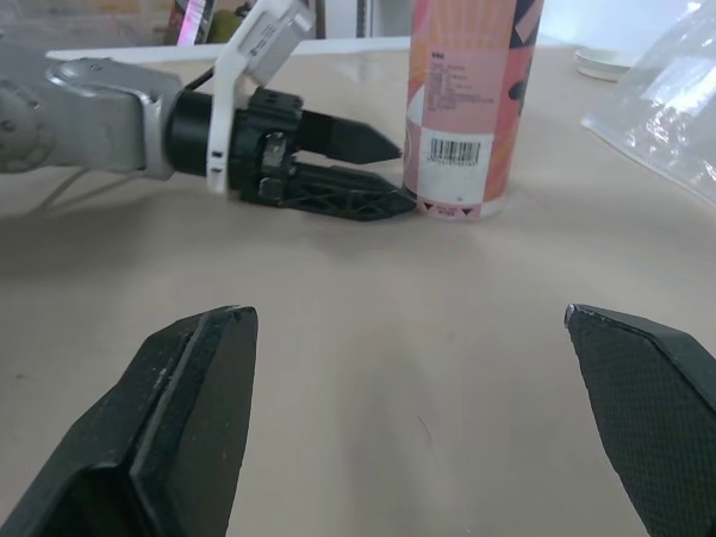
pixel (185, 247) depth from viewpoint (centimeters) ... 23.4
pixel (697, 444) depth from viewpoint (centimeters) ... 6.2
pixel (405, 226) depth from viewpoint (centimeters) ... 26.1
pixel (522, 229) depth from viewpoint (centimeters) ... 26.3
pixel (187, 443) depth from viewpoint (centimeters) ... 6.0
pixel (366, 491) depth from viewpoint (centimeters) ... 13.6
